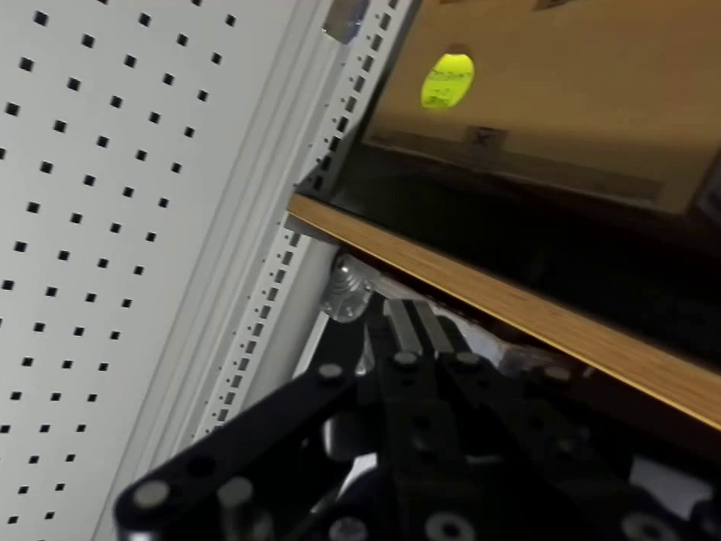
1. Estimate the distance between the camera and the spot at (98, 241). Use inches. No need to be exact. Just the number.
18
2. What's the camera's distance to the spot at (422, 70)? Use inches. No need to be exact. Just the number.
23
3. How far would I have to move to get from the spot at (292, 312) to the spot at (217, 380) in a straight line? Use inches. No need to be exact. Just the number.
5
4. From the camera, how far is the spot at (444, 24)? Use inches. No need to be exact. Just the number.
23
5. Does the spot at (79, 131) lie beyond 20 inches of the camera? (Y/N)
N
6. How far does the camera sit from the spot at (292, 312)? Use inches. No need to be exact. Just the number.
27
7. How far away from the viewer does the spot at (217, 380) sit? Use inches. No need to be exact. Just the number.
25
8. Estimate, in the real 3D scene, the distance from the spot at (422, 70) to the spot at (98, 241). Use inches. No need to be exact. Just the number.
15
